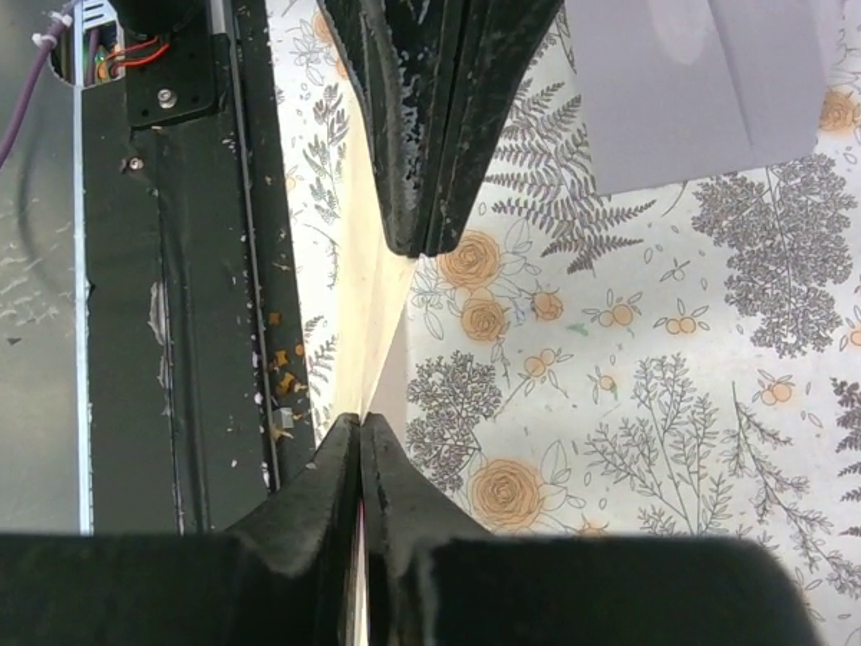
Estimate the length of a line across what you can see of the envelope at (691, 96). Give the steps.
Physical size ≈ 14.3 cm
Opposite edges: (581, 96), (822, 96)
Size in pixels = 822 − 581 = 241 px
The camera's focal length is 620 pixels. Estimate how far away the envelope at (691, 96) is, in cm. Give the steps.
Depth = focal length × physical size / size in pixels = 620 × 14.3 / 241 = 36.8 cm
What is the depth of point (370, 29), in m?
0.083
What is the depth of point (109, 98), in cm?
47.7
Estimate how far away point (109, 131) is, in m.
0.469
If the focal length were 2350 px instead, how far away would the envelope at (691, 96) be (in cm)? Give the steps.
Depth = focal length × physical size / size in pixels = 2350 × 14.3 / 241 = 139.4 cm
